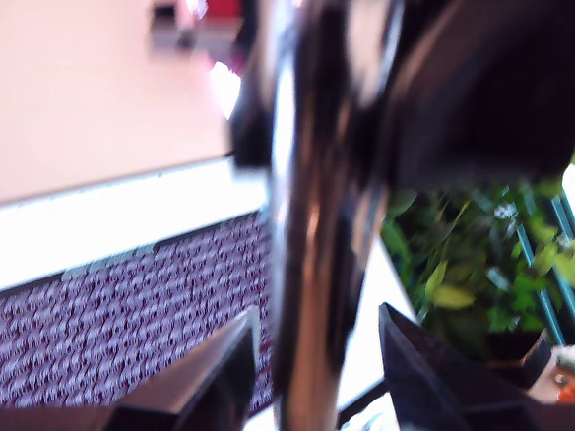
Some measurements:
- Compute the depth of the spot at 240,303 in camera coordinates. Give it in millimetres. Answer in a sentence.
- The estimated depth of the spot at 240,303 from the camera is 483 millimetres.
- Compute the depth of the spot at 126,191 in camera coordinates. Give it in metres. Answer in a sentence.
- Along the camera's viewing axis, the spot at 126,191 is 0.478 metres out.
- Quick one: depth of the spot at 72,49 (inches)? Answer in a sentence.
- The spot at 72,49 sits 25.7 inches from the camera.
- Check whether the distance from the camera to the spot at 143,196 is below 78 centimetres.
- Yes.
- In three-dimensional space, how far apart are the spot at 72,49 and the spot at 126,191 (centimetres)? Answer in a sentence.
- Between the spot at 72,49 and the spot at 126,191, the distance is 30.6 centimetres.
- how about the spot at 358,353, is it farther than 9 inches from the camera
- Yes.
